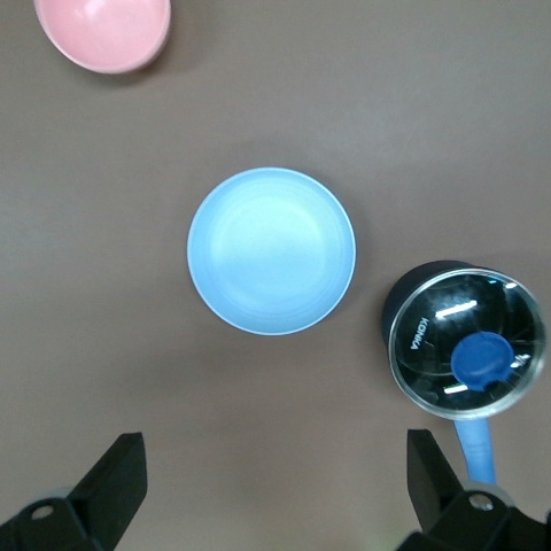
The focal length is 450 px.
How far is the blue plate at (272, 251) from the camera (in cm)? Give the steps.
Actual size: about 20.2 cm
Edge pixels: (187, 251), (356, 251)
Size in pixels = 356 - 187 = 169 px
Distance from the camera = focal length * actual size / size in pixels = 450 * 20.2 / 169 = 53.8 cm
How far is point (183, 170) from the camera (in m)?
0.542
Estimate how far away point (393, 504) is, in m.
0.607
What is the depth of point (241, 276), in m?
0.558
